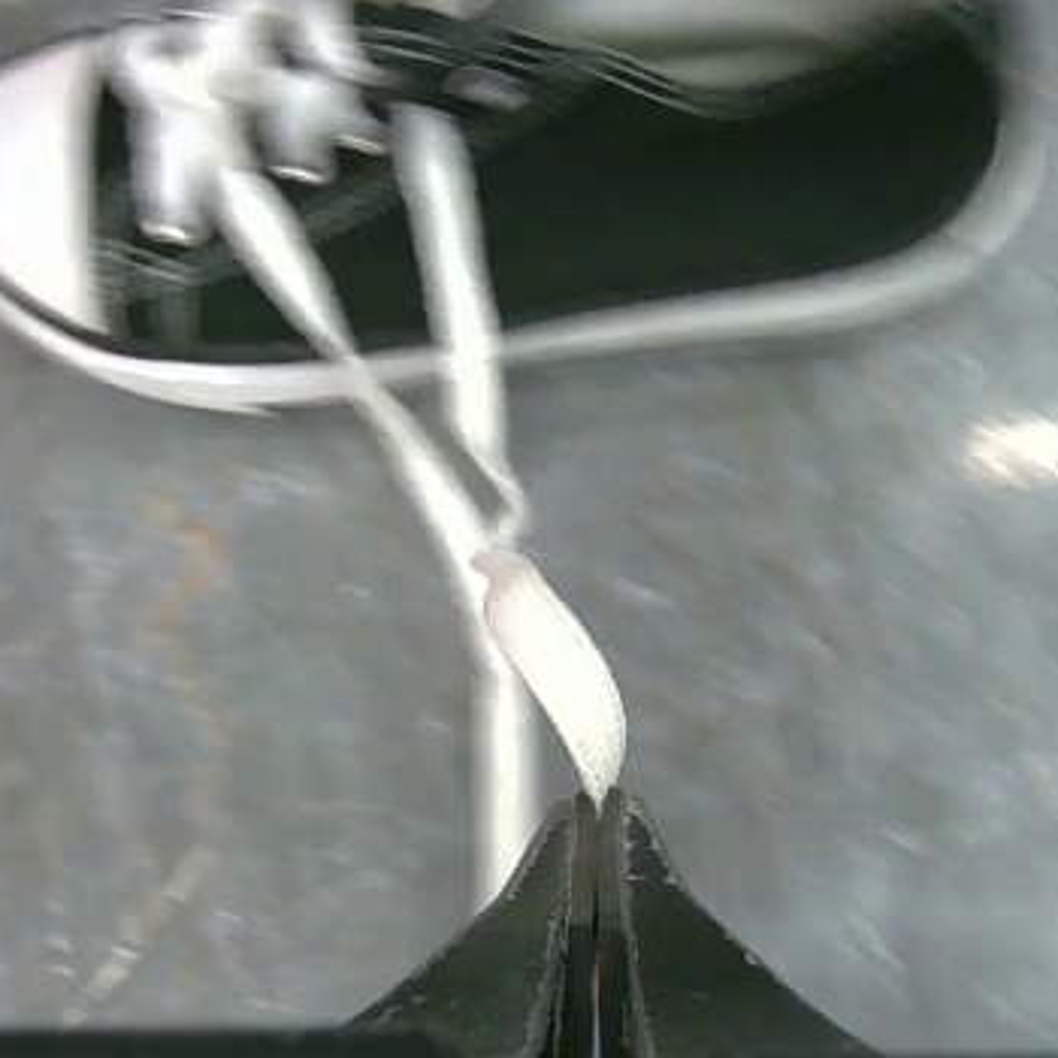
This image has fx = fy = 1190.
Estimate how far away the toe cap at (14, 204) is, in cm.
27.6
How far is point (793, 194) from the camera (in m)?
0.23
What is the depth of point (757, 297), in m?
0.24
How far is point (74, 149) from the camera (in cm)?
26.5
